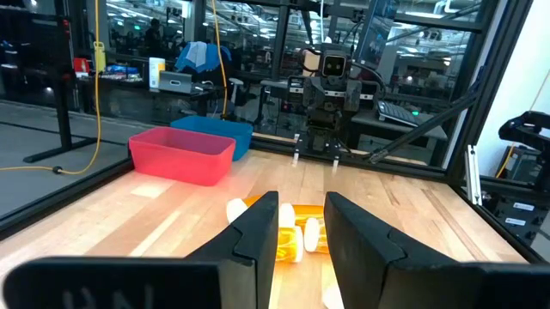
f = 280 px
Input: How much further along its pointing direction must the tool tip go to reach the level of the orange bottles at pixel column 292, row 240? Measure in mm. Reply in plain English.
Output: Looking down the gripper's axis, the fingertips are behind the orange bottles at pixel column 292, row 240 by 206 millimeters.
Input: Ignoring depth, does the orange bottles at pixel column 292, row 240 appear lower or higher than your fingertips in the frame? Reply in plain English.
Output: In the frame, the orange bottles at pixel column 292, row 240 appears lower than the fingertips.
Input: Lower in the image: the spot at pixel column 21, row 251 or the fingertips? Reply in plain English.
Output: In the image, the spot at pixel column 21, row 251 appears lower than the fingertips.
